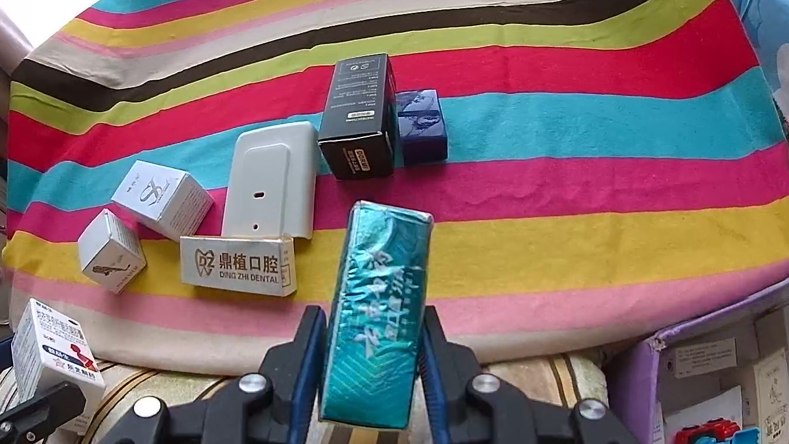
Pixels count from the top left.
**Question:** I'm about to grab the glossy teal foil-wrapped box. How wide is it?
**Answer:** Close to 2.6 centimetres.

